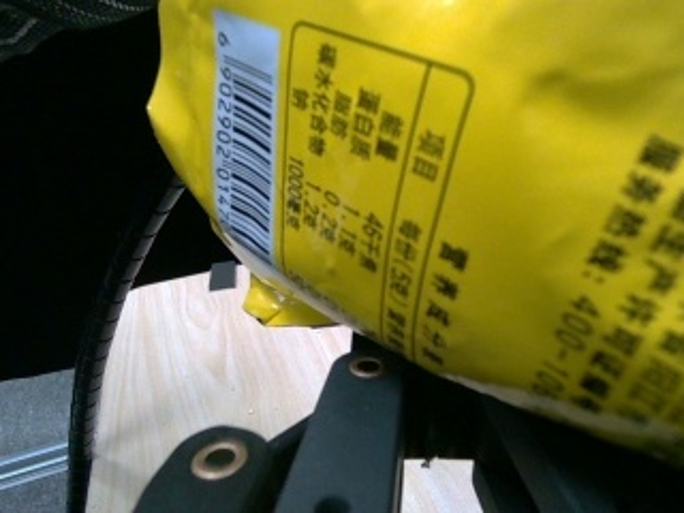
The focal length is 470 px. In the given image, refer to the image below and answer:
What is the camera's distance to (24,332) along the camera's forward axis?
40.70 inches

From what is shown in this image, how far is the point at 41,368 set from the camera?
1.114 meters

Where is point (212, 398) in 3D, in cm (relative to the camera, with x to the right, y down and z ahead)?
(-7.6, 8.4, 27.7)

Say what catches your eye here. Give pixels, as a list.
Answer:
- barcode (249,137)

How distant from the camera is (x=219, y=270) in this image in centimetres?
41.9

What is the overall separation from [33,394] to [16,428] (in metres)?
0.116

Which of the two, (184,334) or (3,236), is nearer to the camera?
(184,334)

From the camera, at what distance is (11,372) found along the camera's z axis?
3.594ft

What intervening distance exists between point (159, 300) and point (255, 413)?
16.6cm

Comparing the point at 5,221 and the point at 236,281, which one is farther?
the point at 5,221

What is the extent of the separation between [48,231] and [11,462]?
573 millimetres

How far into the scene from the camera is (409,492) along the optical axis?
0.210 meters

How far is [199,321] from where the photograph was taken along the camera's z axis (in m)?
0.353

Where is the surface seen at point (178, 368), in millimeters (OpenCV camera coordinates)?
(-105, 72, 304)

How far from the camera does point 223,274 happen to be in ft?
1.351

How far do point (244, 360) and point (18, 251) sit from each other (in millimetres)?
823

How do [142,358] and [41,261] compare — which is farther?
[41,261]

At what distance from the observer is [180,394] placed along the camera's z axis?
284 mm
